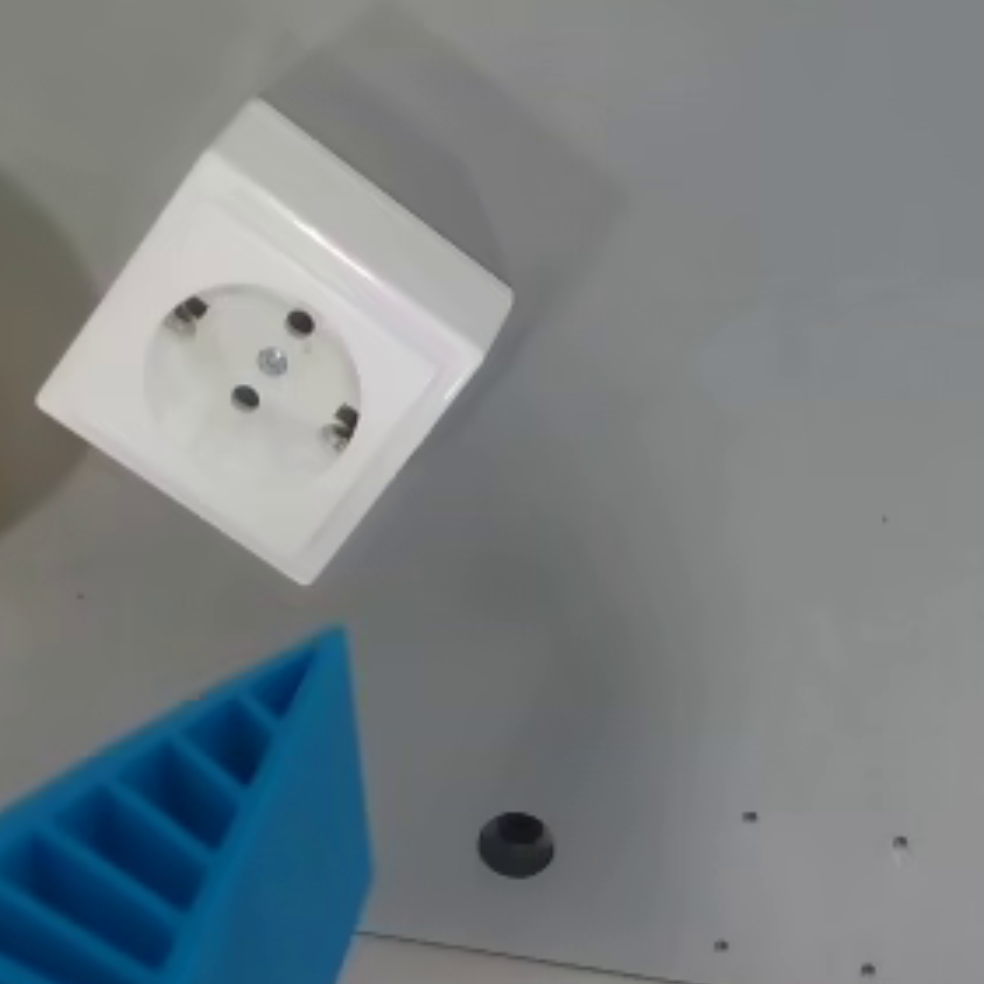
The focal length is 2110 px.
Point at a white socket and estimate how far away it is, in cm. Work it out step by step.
Position in the image: (288, 330)
Edge pixels: (167, 493), (390, 196)
Apparent size = sqrt((390 - 167)**2 + (493 - 196)**2) = 371 px
Real size ~ 7.4 cm
Distance = focal length * real size / apparent size = 2110 * 7.4 / 371 = 42.1 cm
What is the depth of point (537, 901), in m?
0.500
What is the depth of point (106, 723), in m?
0.479
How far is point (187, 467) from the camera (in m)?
0.403
